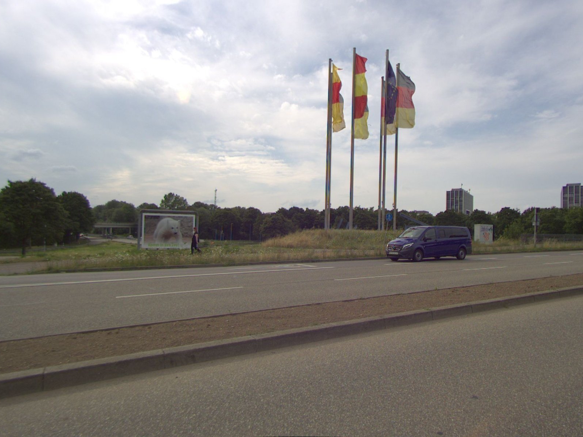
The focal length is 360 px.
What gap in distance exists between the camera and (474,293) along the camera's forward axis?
23.1 feet

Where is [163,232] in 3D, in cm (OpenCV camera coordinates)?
(-1928, 202, 5464)

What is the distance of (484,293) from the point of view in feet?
23.3

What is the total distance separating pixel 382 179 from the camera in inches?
1492

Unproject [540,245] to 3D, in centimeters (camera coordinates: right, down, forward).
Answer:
(2159, 221, 3045)

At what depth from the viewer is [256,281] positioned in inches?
399

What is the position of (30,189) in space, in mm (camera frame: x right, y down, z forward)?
(-42886, -4553, 60275)

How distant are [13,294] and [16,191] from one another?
2563 inches

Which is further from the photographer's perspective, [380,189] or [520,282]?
[380,189]

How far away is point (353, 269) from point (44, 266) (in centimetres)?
1309

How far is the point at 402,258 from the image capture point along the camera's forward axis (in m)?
18.4

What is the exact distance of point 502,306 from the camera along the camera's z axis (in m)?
6.48

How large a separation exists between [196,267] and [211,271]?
190 cm

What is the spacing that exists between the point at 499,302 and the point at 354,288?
3179mm

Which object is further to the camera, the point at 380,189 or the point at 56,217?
the point at 56,217

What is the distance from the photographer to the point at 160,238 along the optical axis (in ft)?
179

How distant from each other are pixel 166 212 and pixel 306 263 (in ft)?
142

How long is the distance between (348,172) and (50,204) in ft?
171

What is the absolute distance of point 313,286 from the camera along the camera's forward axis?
912cm

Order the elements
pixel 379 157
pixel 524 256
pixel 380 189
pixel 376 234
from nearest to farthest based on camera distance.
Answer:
pixel 524 256
pixel 376 234
pixel 380 189
pixel 379 157

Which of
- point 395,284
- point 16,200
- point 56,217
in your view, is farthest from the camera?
point 56,217

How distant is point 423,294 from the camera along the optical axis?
7028mm
